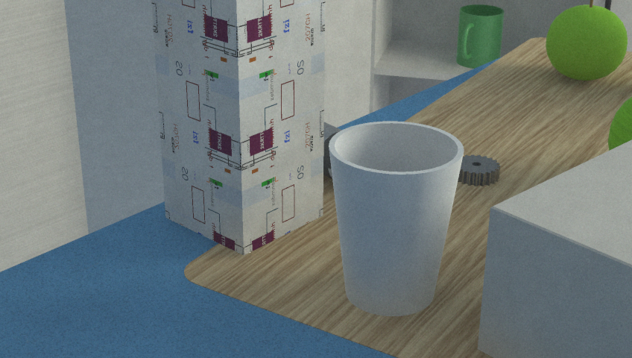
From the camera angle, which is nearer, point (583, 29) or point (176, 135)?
point (176, 135)

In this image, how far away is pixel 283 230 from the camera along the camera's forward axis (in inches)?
23.47

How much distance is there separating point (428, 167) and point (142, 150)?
247.6 cm

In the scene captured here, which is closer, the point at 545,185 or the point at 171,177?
the point at 545,185

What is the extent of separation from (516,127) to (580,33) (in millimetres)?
123

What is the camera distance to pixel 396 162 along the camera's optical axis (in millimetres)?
538

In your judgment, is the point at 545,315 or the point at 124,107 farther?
the point at 124,107

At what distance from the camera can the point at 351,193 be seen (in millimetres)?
490

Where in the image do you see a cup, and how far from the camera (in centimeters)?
(393, 211), 48.4 centimeters

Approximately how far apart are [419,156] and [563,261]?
0.123 meters

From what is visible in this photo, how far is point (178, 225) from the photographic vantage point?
611 millimetres

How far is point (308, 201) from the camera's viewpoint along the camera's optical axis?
606 millimetres

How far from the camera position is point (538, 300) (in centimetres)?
45.2

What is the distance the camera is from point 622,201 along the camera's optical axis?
462 mm

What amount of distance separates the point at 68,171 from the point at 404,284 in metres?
1.474

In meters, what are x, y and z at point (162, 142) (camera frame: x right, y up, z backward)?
(-0.093, 0.022, -0.594)

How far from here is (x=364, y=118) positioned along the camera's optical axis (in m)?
0.777

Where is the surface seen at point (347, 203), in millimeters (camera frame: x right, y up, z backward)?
(16, -13, -496)
